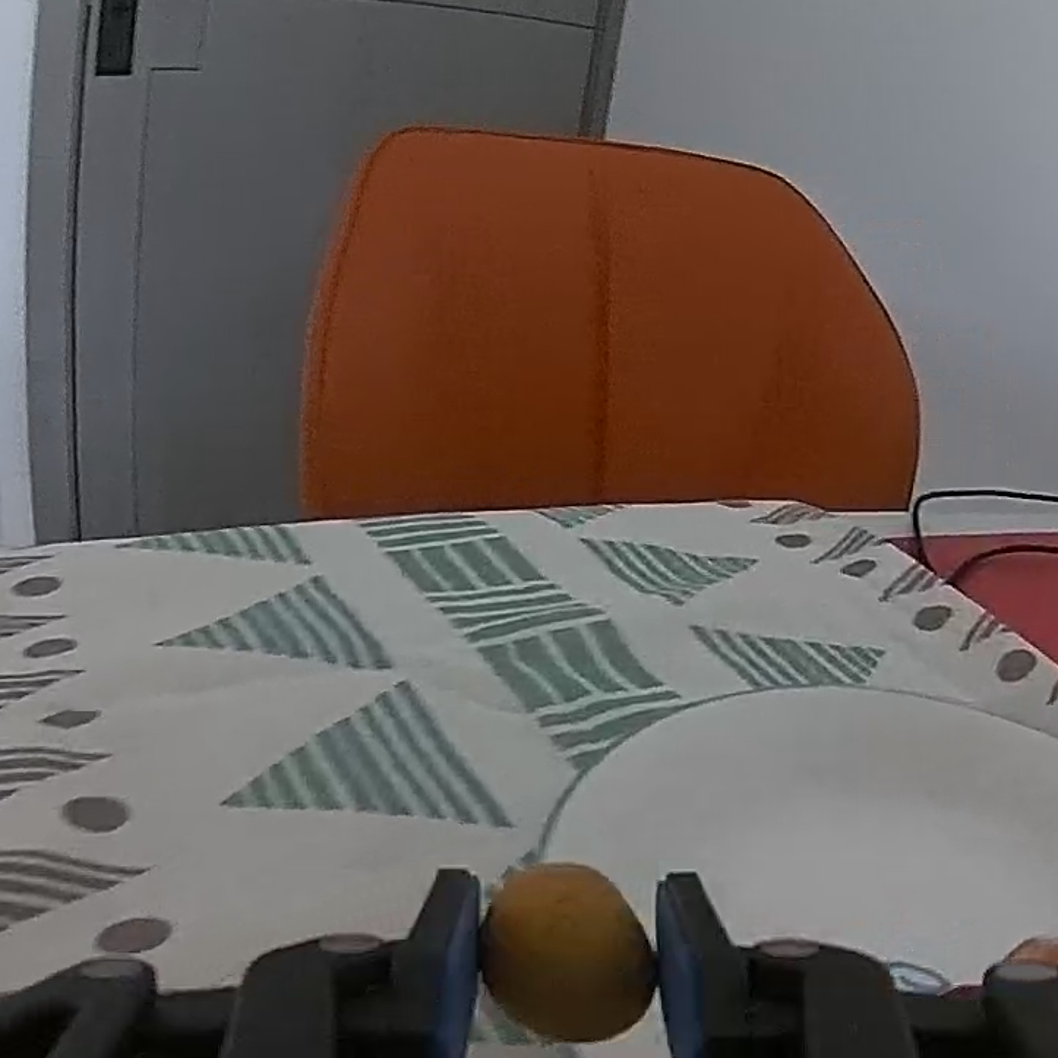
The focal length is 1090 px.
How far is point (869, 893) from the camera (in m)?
0.28
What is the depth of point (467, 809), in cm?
29.9
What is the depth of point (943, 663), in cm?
41.5
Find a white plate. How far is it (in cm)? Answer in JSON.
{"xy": [915, 828], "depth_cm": 29.6}
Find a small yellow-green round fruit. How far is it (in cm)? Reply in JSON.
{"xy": [565, 954], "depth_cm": 12.8}
